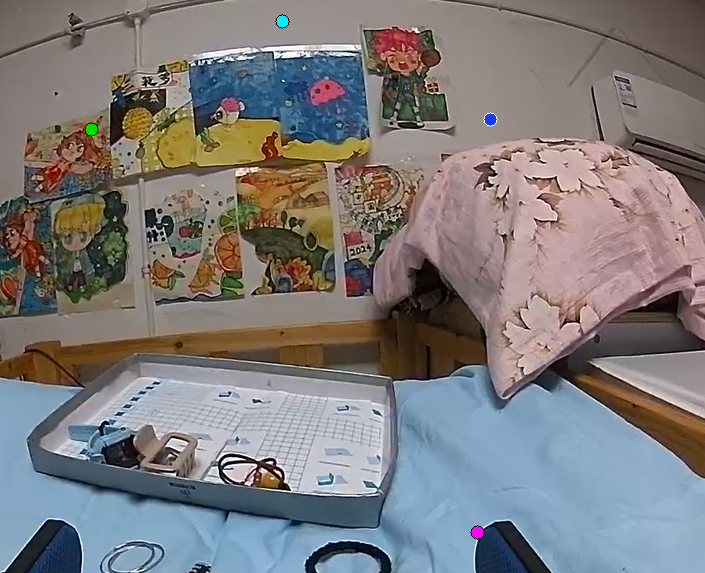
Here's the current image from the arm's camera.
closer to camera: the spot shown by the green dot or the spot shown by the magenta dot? the spot shown by the magenta dot
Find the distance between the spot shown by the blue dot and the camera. 137.9 cm
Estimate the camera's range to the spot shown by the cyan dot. 129.4 cm
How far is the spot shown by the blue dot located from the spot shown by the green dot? 119.9 cm
